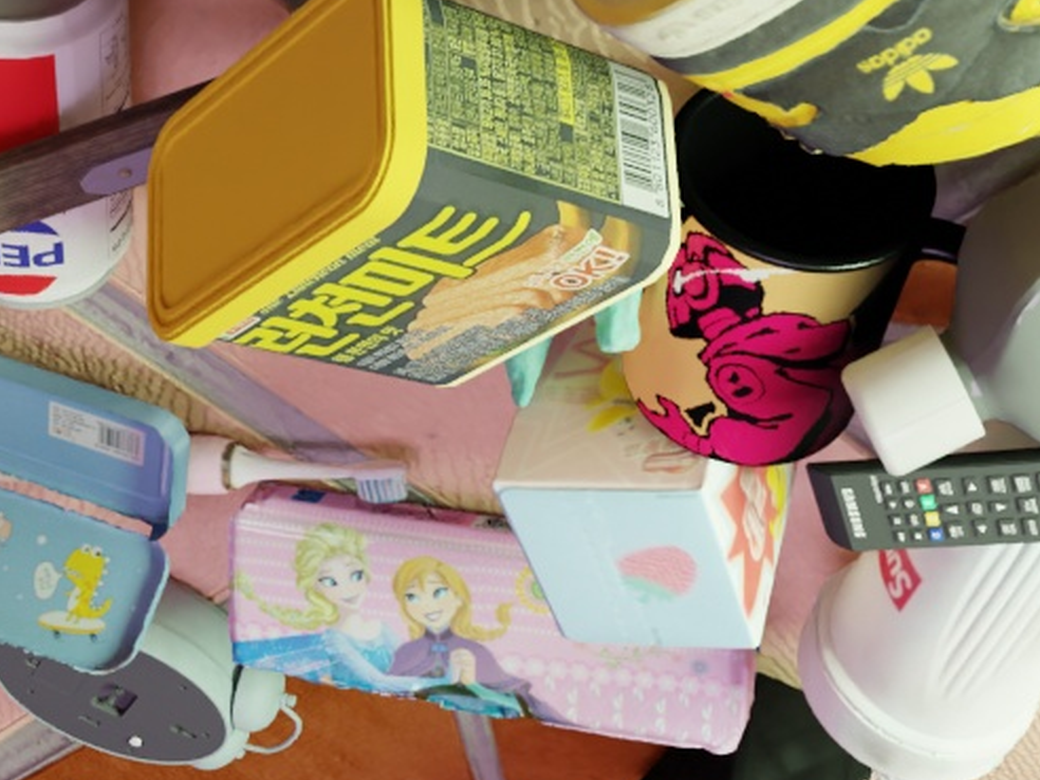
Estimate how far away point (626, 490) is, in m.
0.655
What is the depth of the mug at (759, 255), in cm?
61.3
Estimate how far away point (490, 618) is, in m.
0.806
